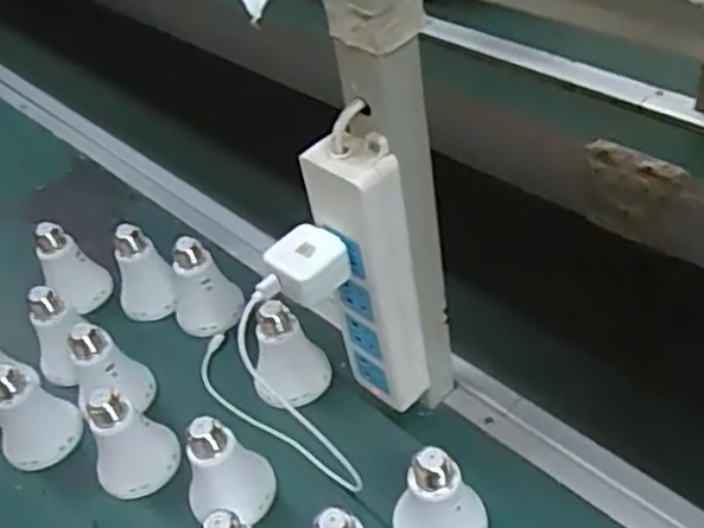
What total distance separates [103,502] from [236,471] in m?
0.133

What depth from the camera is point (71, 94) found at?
112.4cm

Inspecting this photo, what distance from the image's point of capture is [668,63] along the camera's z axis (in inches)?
40.28

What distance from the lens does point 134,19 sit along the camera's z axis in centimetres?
132.0

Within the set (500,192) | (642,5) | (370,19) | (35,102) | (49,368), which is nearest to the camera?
(642,5)

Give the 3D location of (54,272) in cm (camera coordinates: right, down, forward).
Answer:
(-29.6, 0.8, 77.3)

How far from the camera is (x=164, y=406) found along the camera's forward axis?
675mm

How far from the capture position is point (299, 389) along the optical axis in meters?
0.641

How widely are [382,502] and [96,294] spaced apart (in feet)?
1.224

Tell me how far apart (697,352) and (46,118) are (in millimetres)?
903

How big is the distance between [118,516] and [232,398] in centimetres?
12.8

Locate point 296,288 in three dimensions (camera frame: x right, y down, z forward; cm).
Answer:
(-3.4, 1.5, 47.3)

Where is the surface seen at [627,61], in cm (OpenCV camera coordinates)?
(36.9, -27.2, 102.4)

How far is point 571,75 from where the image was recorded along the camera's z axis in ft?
3.219

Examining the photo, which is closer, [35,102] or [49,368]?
[49,368]

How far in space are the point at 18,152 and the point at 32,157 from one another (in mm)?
36

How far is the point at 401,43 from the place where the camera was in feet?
1.341

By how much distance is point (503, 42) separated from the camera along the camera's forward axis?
1057mm

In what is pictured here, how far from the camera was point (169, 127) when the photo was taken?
1033 mm

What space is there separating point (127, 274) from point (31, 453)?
186 millimetres

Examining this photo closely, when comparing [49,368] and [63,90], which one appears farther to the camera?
[63,90]

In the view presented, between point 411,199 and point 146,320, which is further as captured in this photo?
point 146,320

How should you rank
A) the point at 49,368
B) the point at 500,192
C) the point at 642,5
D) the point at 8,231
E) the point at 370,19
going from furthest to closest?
the point at 8,231 > the point at 500,192 > the point at 49,368 > the point at 370,19 > the point at 642,5
